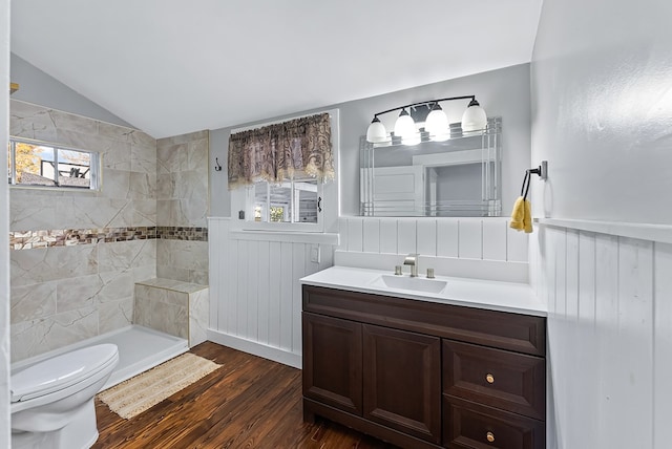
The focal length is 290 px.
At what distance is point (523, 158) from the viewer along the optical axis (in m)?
1.69

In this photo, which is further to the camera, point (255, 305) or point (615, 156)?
point (255, 305)

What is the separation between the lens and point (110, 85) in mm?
2463

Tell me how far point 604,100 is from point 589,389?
0.63 metres

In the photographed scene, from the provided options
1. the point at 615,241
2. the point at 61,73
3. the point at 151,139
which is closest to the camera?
the point at 615,241

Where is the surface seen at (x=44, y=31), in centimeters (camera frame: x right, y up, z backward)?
(-202, 134, -202)

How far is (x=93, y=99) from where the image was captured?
2.68 metres

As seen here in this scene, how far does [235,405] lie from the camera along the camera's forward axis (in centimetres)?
194

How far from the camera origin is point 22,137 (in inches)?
90.7

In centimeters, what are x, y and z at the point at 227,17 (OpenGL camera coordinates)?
(-62, 118, -166)

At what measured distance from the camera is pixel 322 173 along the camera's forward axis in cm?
222

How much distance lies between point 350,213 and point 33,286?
267 centimetres

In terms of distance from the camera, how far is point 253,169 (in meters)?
2.57

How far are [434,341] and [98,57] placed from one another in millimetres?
2994

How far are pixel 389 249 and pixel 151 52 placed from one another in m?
2.17

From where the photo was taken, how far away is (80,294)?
2.68 m

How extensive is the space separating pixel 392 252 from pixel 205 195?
1.99 metres

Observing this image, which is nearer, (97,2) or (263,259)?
(97,2)

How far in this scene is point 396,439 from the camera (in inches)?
59.3

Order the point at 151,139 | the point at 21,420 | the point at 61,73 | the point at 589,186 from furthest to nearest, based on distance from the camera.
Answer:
1. the point at 151,139
2. the point at 61,73
3. the point at 21,420
4. the point at 589,186

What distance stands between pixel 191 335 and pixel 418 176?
97.9 inches

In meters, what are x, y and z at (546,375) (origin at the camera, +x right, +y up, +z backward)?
(0.86, -0.62, -1.19)

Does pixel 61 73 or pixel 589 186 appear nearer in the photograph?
pixel 589 186
